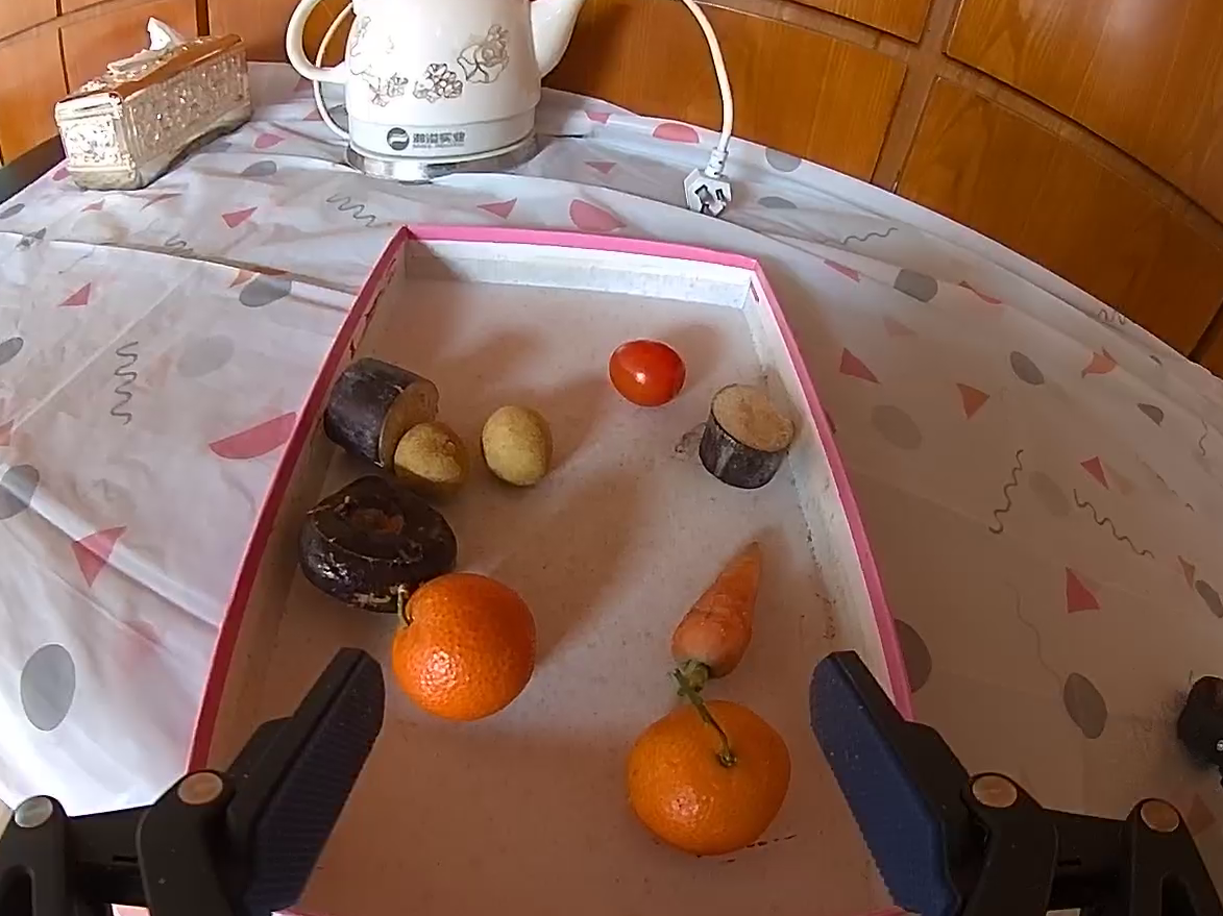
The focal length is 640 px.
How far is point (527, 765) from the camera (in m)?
0.17
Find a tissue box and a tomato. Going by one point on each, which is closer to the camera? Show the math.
Tissue box: at (128, 124), depth ~ 36.2 cm
Tomato: at (650, 373), depth ~ 25.4 cm
Compare the depths: 25.4 < 36.2
Closer: tomato
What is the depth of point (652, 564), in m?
0.22
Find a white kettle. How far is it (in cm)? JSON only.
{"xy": [453, 53], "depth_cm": 35.0}
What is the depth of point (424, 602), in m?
0.16
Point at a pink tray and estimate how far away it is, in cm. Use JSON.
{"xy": [493, 834], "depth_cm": 15.1}
